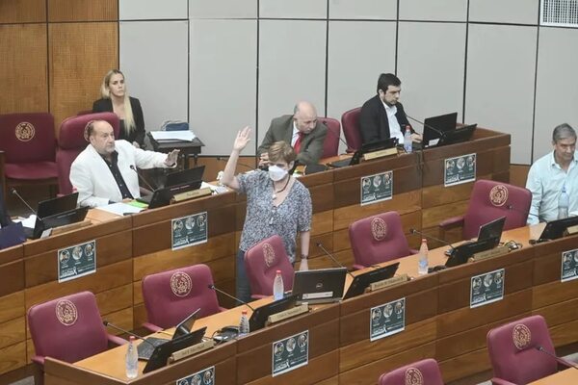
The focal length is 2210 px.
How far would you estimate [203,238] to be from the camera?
15301mm

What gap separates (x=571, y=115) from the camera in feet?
64.4

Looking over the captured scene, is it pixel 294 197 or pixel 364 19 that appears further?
pixel 364 19

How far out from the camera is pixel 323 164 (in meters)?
17.0

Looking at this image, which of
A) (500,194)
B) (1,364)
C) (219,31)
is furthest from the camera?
(219,31)

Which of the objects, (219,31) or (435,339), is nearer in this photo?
(435,339)

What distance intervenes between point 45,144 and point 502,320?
236 inches

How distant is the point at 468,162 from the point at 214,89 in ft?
10.6

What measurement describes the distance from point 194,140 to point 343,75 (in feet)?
5.52

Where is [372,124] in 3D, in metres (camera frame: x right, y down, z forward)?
(0.69, -0.56, 18.27)

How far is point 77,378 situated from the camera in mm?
10864

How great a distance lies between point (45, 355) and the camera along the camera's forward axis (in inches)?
469

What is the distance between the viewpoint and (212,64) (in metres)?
20.0

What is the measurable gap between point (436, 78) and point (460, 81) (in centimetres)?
22

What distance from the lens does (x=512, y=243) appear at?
14.8m

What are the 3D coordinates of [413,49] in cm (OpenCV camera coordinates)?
(113, -130, 2007)

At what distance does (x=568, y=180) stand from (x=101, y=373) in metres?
6.59

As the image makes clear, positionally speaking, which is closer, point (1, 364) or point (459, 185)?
point (1, 364)

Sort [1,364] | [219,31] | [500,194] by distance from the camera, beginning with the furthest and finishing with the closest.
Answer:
[219,31] → [500,194] → [1,364]

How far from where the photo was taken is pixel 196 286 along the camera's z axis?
13093 mm

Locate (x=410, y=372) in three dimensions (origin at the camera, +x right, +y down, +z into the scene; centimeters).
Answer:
(60, 89, 1086)

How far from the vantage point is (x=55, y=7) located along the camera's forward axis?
19.2 meters

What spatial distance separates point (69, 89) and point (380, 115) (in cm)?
298
